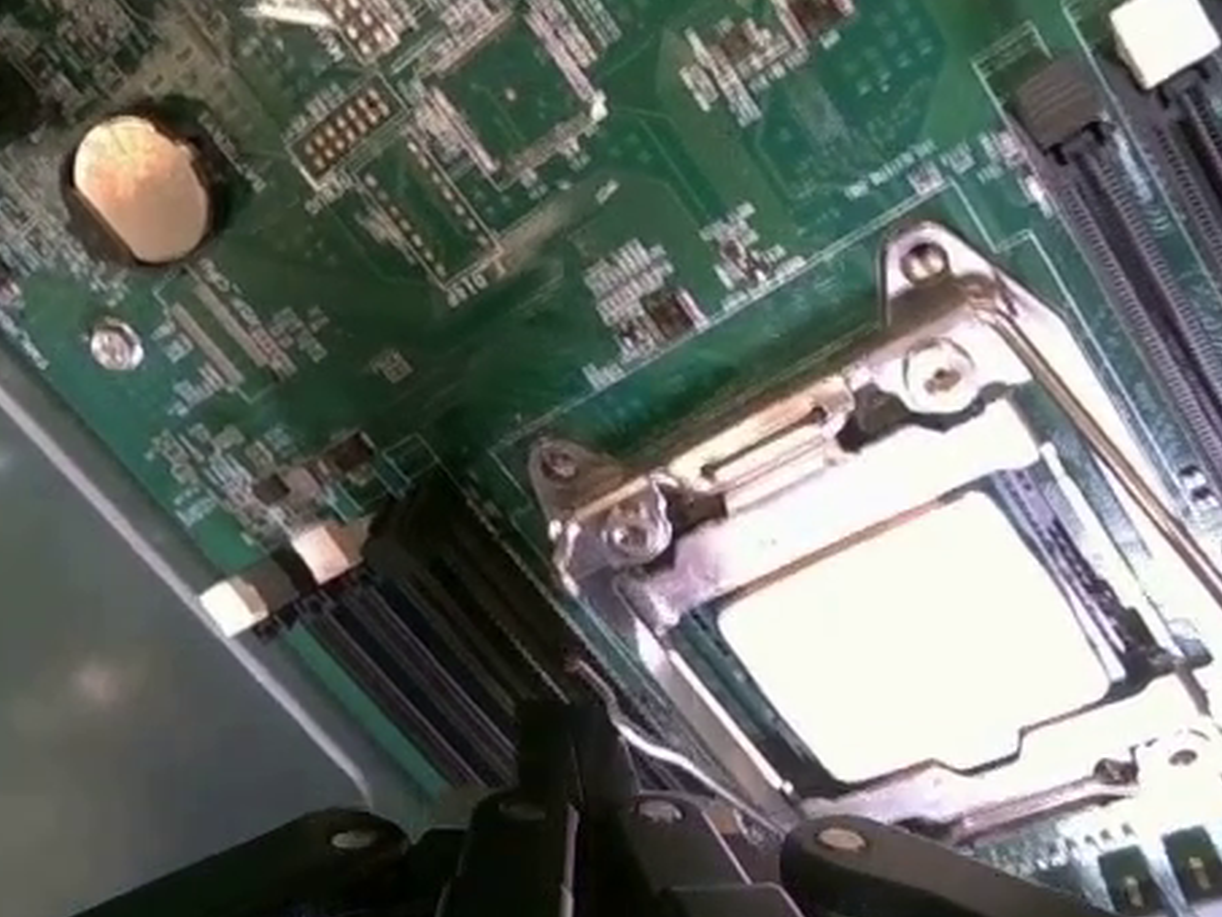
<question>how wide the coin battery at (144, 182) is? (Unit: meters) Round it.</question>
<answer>0.02</answer>
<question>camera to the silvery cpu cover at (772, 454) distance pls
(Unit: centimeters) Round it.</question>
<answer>14</answer>
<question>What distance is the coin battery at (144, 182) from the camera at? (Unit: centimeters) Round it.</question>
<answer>14</answer>
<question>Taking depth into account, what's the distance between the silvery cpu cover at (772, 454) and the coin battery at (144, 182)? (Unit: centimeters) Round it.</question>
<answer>9</answer>
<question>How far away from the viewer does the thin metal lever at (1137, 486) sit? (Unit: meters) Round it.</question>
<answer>0.13</answer>
